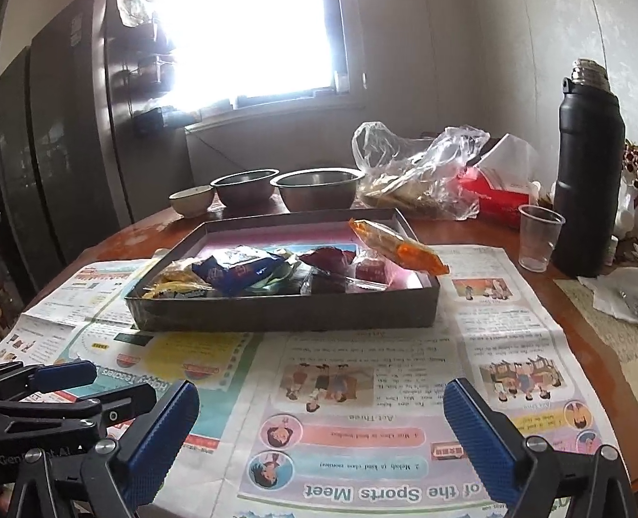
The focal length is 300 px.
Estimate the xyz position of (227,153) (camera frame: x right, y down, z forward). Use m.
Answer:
(-0.474, -0.560, 1.448)

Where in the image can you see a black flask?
(588, 169)

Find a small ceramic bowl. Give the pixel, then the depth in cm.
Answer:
(190, 200), 62.9 cm

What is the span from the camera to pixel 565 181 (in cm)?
28.6

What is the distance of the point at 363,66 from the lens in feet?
4.02

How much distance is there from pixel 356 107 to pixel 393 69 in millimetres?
278

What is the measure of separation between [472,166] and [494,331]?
1.286 ft

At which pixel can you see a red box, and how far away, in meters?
[493,193], 0.462 meters

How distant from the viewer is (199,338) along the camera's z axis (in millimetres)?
257

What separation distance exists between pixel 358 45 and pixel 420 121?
49.4 centimetres

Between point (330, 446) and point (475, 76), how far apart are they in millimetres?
1683

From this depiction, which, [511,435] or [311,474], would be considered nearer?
[511,435]

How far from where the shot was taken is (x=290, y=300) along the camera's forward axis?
24.0 cm

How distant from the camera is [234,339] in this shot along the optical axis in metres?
0.25

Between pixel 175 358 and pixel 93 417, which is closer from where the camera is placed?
pixel 93 417

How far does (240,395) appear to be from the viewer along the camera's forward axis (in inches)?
7.71

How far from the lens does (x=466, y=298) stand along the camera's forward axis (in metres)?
0.28

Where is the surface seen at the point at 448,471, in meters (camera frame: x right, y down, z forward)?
(0.074, 0.119, 0.127)

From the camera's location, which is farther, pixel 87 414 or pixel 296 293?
pixel 296 293

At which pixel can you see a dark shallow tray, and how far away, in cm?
(288, 312), 24.8 cm

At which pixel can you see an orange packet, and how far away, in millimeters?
(395, 247), 233 millimeters

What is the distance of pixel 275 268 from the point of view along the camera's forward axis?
10.98 inches

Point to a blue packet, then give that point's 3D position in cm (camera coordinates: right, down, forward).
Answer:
[239,271], at (-7.1, 1.0, 26.0)
